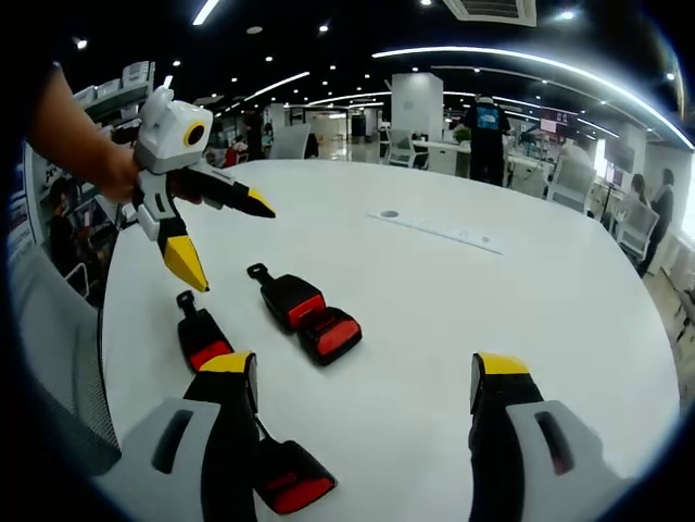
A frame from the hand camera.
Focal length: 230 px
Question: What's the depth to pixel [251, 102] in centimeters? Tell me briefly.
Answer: 533.6 cm from the camera.

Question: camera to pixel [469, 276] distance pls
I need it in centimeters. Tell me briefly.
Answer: Somewhere near 30.4 cm.

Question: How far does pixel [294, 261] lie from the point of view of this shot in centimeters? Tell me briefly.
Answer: 35.5 cm.

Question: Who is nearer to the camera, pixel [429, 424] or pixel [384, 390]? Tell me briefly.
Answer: Should be pixel [429, 424].

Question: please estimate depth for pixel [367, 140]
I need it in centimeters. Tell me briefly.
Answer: About 527.0 cm.

